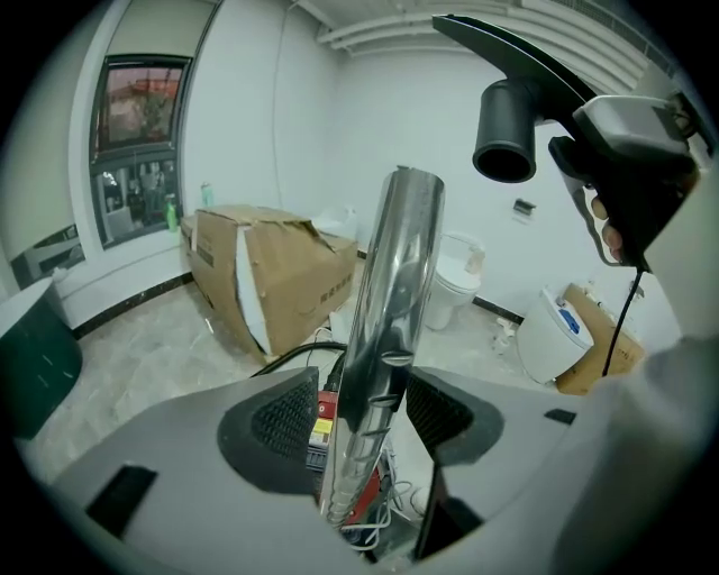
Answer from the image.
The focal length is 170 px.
From the look of it, the torn cardboard box located at (270, 281) is 544 mm from the camera.
The depth of the shiny metal vacuum wand located at (394, 281) is 73 mm.
Taking depth into account, the torn cardboard box located at (270, 281) and the shiny metal vacuum wand located at (394, 281) are 576 mm apart.
The camera is separated from pixel (230, 206) by 692 mm.
A straight line from pixel (515, 320) to pixel (396, 308) would be 2060 mm long.
